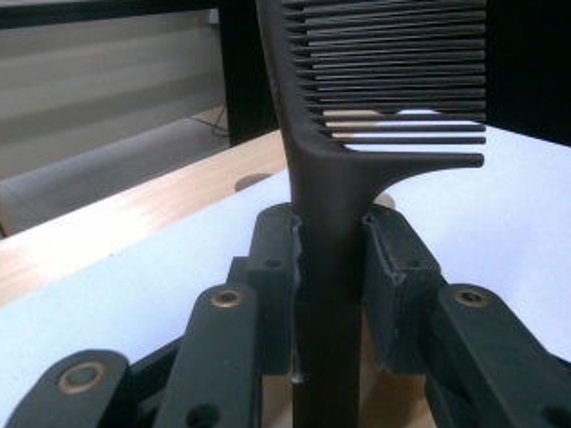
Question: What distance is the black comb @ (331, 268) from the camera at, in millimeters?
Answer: Approximately 95 mm

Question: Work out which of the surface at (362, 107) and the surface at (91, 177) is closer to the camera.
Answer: The surface at (362, 107)

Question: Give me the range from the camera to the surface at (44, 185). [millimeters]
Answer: Approximately 1596 mm

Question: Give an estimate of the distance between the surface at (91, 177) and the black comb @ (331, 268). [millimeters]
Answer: Approximately 1790 mm

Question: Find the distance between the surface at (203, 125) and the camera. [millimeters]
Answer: Approximately 2154 mm

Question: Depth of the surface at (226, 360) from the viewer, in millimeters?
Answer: Approximately 56 mm

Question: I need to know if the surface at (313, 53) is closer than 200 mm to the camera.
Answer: Yes

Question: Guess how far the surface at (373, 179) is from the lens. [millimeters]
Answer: Approximately 92 mm

